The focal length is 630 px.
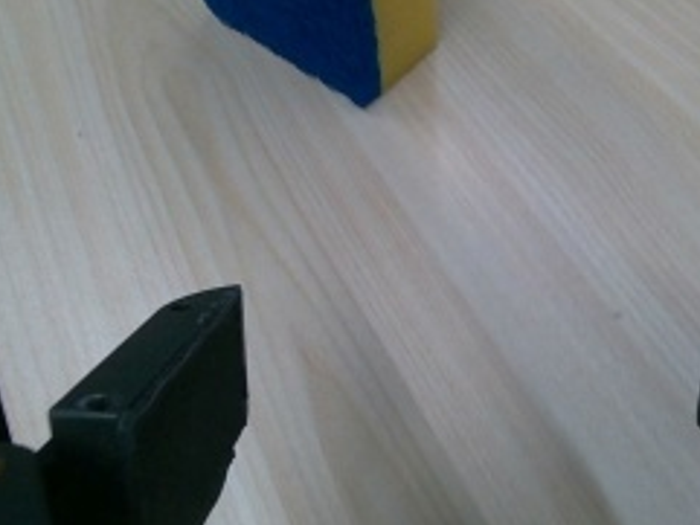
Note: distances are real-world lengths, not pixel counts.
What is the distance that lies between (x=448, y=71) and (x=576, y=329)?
0.086 m

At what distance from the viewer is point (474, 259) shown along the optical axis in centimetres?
15.6

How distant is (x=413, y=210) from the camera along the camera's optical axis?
0.541 feet

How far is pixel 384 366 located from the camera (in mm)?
146

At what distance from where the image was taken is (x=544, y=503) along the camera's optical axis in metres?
0.128

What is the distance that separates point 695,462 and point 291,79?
148mm

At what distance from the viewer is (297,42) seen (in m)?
0.182

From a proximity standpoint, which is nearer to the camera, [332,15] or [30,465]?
[30,465]

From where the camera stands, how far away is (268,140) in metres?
0.182

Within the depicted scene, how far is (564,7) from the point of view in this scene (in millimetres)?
191

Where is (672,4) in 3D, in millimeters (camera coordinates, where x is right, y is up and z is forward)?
(99, 79, 186)

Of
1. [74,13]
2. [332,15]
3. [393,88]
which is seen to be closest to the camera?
[332,15]

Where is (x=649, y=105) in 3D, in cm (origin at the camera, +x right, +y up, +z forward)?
(8.4, 4.4, 16.9)

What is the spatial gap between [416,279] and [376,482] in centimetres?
4.9

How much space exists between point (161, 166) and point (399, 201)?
68mm

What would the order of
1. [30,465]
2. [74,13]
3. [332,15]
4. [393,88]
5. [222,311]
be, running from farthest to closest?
[74,13] → [393,88] → [332,15] → [222,311] → [30,465]

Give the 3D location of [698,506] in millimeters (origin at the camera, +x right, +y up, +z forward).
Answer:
(72, -50, 122)

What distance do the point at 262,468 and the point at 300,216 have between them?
65 millimetres

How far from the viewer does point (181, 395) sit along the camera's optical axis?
7.5 cm

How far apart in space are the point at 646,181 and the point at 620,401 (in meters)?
0.060

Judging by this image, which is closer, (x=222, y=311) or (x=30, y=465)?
(x=30, y=465)

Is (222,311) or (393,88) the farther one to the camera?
(393,88)

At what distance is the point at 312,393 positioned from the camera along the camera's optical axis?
146 millimetres
